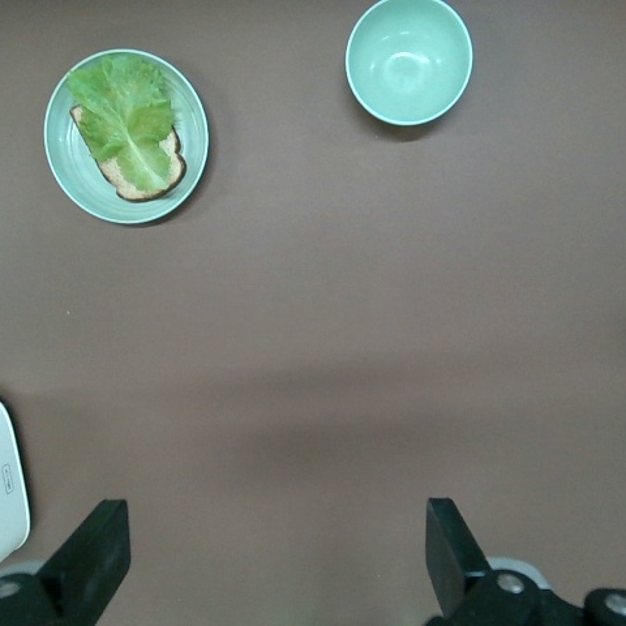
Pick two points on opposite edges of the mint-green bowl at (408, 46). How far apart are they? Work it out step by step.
Actual span ≈ 13.4 cm
Edges: (346, 62), (471, 62)
Span in pixels = 471 - 346 = 125 px
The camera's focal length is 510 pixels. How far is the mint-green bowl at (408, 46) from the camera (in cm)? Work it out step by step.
Depth = focal length * actual span / span in pixels = 510 * 13.4 / 125 = 54.7 cm
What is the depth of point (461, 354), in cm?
63.1
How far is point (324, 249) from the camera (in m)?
0.623
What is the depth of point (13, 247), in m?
0.645
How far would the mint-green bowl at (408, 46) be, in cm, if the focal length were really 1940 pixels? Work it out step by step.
Depth = focal length * actual span / span in pixels = 1940 * 13.4 / 125 = 208.0 cm
